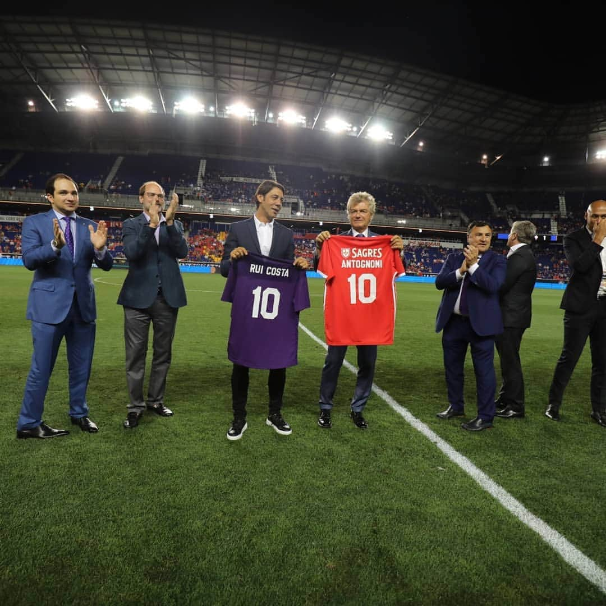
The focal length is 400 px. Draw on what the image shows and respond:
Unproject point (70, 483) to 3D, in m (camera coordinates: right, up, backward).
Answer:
(-1.54, -1.19, -2.62)

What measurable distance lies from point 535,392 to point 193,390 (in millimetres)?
4494

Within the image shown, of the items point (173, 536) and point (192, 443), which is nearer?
point (173, 536)

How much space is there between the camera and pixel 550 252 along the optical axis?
42875 millimetres

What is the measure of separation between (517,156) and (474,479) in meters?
47.1

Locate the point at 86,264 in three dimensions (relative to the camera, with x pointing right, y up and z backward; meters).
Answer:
(-1.95, 0.35, -3.56)

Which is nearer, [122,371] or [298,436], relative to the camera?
[298,436]

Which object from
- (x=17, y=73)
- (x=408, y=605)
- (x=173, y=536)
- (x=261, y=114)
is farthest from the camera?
(x=261, y=114)

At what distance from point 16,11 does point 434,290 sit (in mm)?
28843

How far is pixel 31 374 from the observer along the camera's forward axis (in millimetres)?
3297

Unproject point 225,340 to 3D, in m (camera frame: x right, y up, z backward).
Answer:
(-1.55, -0.76, -7.92)

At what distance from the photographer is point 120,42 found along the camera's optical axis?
84.4ft

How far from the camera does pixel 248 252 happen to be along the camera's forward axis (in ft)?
11.4

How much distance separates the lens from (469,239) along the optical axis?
4031 mm

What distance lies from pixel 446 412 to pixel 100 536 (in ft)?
11.0

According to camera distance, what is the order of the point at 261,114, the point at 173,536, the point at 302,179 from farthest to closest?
the point at 302,179, the point at 261,114, the point at 173,536

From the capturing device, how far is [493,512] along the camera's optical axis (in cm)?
245

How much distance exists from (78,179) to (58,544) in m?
44.5

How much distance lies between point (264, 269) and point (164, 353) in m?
1.42

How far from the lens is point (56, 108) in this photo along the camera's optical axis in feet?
108

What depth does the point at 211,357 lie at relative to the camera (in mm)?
6547

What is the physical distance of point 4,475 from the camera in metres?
2.69
